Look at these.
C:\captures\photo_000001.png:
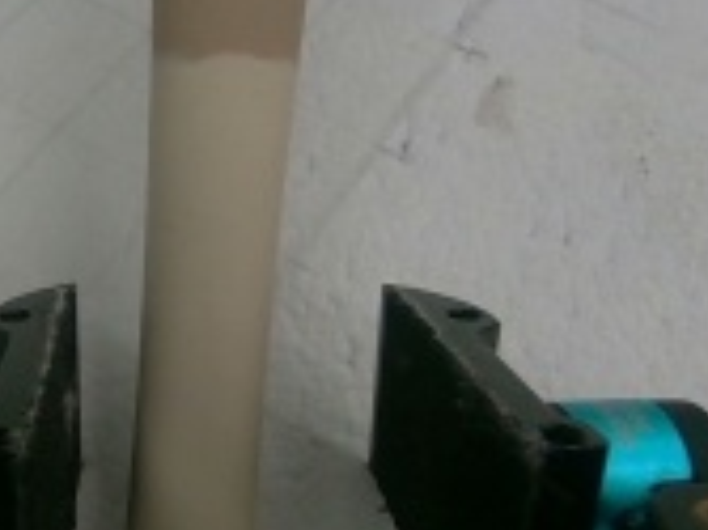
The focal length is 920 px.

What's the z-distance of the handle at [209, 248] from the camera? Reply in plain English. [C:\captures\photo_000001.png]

The distance from the camera to the handle at [209, 248] is 8.8 centimeters.

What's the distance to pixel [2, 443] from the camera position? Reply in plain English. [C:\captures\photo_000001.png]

The image puts pixel [2, 443] at a depth of 6.5 centimeters.

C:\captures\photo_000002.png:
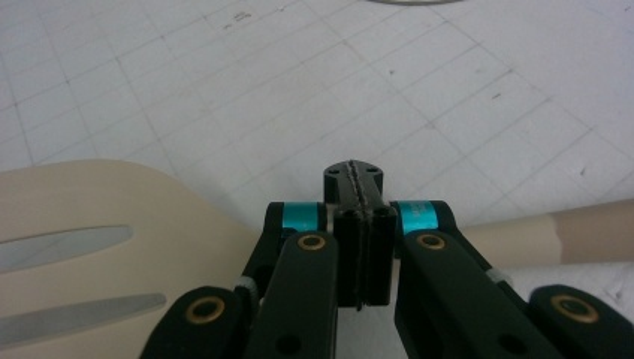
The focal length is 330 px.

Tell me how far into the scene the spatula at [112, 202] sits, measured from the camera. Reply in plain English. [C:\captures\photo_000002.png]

The image puts the spatula at [112, 202] at a depth of 10.5 centimeters.

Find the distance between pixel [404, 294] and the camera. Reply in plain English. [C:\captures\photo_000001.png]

Looking through the camera, pixel [404, 294] is about 9.2 centimeters away.

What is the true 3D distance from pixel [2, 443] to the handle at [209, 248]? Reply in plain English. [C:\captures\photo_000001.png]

A string stretched from pixel [2, 443] to the handle at [209, 248] would measure 3.0 centimeters.

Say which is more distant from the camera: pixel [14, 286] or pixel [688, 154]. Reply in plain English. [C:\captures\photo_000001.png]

Measured from the camera, the farther of pixel [14, 286] and pixel [688, 154] is pixel [688, 154].

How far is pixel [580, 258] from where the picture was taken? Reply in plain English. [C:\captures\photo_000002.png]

Looking through the camera, pixel [580, 258] is about 9.0 centimeters away.

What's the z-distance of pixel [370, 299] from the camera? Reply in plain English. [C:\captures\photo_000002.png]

The range from the camera to pixel [370, 299] is 7.9 centimeters.

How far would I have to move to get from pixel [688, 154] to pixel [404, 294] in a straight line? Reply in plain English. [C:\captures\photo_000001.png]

From pixel [688, 154] to pixel [404, 294] it is 7.0 centimeters.

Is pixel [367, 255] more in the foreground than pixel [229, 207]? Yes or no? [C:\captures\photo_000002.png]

yes

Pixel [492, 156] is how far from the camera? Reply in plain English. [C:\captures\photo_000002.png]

The distance from the camera to pixel [492, 156] is 12.2 centimeters.

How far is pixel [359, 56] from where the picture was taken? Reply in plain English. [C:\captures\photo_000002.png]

Pixel [359, 56] sits 14.9 centimeters from the camera.

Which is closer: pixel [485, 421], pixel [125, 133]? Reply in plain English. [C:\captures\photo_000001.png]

When pixel [485, 421] and pixel [125, 133] are compared by distance to the camera, the closer is pixel [485, 421].

